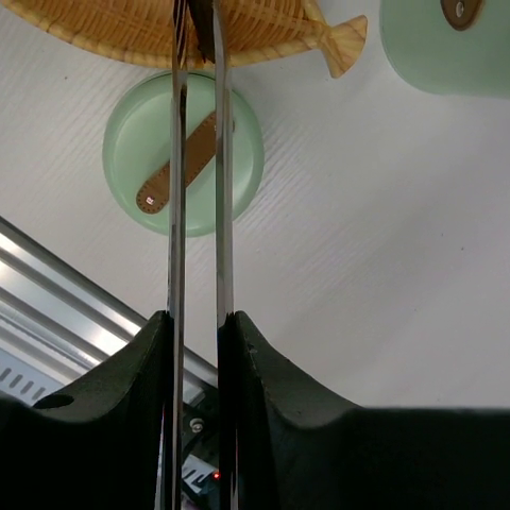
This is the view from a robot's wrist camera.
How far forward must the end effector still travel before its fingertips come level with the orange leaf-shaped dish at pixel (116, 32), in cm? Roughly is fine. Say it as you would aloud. Seventeen centimetres.
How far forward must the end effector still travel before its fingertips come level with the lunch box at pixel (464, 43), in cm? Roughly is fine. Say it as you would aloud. Twelve centimetres.
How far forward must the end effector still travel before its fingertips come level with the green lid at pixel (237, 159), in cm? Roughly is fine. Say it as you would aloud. Fourteen centimetres.
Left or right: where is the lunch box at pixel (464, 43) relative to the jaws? Right.
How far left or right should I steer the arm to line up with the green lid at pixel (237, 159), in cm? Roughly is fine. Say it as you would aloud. Right two centimetres.
